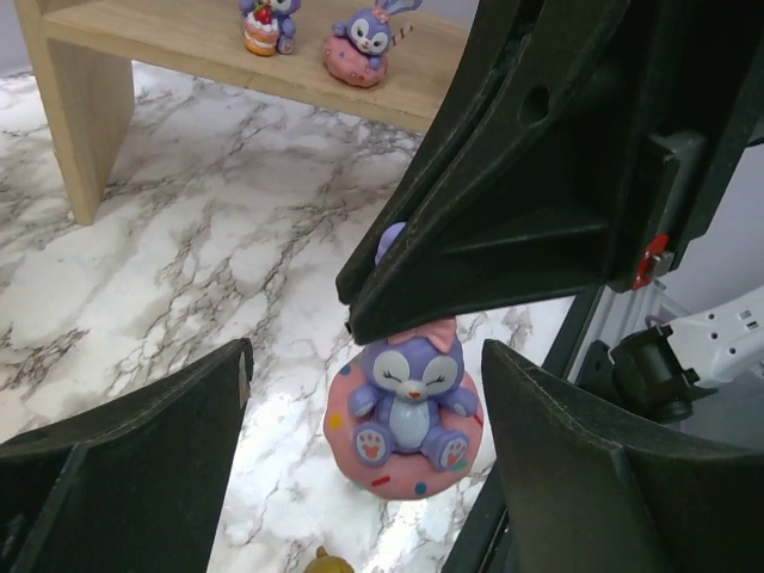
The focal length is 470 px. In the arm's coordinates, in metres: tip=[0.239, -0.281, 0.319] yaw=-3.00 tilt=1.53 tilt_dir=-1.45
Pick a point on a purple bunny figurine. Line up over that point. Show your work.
Purple bunny figurine: at (412, 369)
Spot straight below the gripper: (365, 351)
Offset right in the image ≈ 0.017 m
Offset up in the image ≈ -0.003 m
Image right, in the arm's axes = (cos(yaw), sin(yaw)) = (cos(-3.00), sin(-3.00)) = (-0.990, -0.141)
Image up, in the arm's axes = (-sin(yaw), cos(yaw)) = (0.141, -0.990)
Move = offset right × image right + offset up × image up = 0.017 × (-0.990, -0.141) + (-0.003) × (0.141, -0.990) = (-0.017, 0.001) m
New position = tip + move = (0.239, -0.281) + (-0.017, 0.001) = (0.222, -0.280) m
Length of the move = √((-0.017)² + 0.001²) = 0.017 m
Lined up to begin with (within 0.02 m)? 0.017 < 0.02, so yes
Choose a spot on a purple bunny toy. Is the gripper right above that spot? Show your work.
Purple bunny toy: at (290, 30)
Spot straight below the gripper: (365, 351)
Offset right in the image ≈ -0.051 m
Offset up in the image ≈ 0.303 m
Image right, in the arm's axes = (cos(yaw), sin(yaw)) = (cos(-3.00), sin(-3.00)) = (-0.990, -0.141)
Image up, in the arm's axes = (-sin(yaw), cos(yaw)) = (0.141, -0.990)
Move = offset right × image right + offset up × image up = -0.051 × (-0.990, -0.141) + 0.303 × (0.141, -0.990) = (0.093, -0.293) m
New position = tip + move = (0.239, -0.281) + (0.093, -0.293) = (0.332, -0.574) m
Length of the move = √(0.093² + (-0.293)²) = 0.307 m
Lined up (within 0.02 m)? 0.307 ≥ 0.02, so no
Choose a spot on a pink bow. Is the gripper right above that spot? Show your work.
Pink bow: at (442, 331)
Spot straight below the gripper: (365, 351)
Offset right in the image ≈ 0.023 m
Offset up in the image ≈ 0.006 m
Image right, in the arm's axes = (cos(yaw), sin(yaw)) = (cos(-3.00), sin(-3.00)) = (-0.990, -0.141)
Image up, in the arm's axes = (-sin(yaw), cos(yaw)) = (0.141, -0.990)
Move = offset right × image right + offset up × image up = 0.023 × (-0.990, -0.141) + 0.006 × (0.141, -0.990) = (-0.022, -0.009) m
New position = tip + move = (0.239, -0.281) + (-0.022, -0.009) = (0.217, -0.290) m
Length of the move = √((-0.022)² + (-0.009)²) = 0.024 m
Lined up (within 0.02 m)? 0.024 ≥ 0.02, so no
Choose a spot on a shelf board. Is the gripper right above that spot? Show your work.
Shelf board: at (189, 36)
Spot straight below the gripper: (365, 351)
Offset right in the image ≈ -0.122 m
Offset up in the image ≈ 0.289 m
Image right, in the arm's axes = (cos(yaw), sin(yaw)) = (cos(-3.00), sin(-3.00)) = (-0.990, -0.141)
Image up, in the arm's axes = (-sin(yaw), cos(yaw)) = (0.141, -0.990)
Move = offset right × image right + offset up × image up = -0.122 × (-0.990, -0.141) + 0.289 × (0.141, -0.990) = (0.162, -0.269) m
New position = tip + move = (0.239, -0.281) + (0.162, -0.269) = (0.401, -0.550) m
Length of the move = √(0.162² + (-0.269)²) = 0.314 m
Lined up (within 0.02 m)? 0.314 ≥ 0.02, so no
